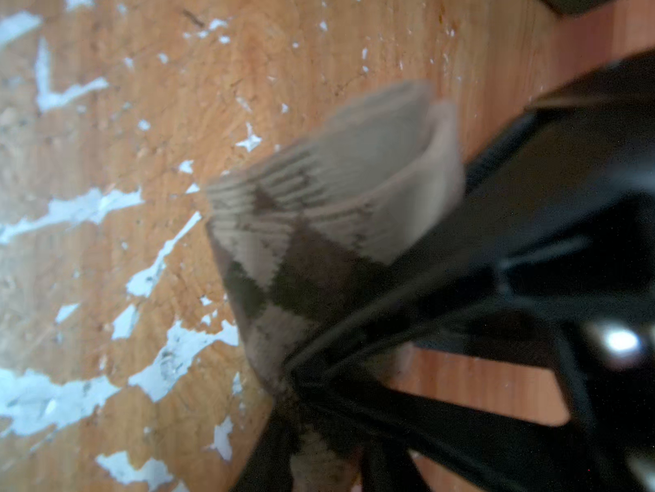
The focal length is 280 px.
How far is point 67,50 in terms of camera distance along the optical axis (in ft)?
0.236

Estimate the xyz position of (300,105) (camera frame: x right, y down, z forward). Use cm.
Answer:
(-1.0, -5.0, 10.4)

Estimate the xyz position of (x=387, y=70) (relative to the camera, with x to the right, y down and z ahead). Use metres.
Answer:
(0.027, -0.075, 0.124)

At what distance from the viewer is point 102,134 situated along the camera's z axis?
77 millimetres

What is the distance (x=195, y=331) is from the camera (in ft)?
0.300

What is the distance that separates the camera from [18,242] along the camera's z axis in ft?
0.230

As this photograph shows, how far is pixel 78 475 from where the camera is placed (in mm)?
79

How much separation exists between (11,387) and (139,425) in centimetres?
3.2

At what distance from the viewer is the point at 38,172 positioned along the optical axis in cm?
7.1

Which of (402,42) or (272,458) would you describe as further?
(402,42)

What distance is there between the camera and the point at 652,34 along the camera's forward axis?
0.989 feet

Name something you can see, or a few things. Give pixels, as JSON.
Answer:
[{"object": "argyle sock", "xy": [328, 204]}]

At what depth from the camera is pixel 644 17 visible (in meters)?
0.286

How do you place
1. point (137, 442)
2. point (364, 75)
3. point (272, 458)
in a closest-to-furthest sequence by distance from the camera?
point (272, 458)
point (137, 442)
point (364, 75)

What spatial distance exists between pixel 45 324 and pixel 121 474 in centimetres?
4.7

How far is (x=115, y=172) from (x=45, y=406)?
0.201 feet

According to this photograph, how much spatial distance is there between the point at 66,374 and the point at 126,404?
17 millimetres

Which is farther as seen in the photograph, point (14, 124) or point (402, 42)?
point (402, 42)
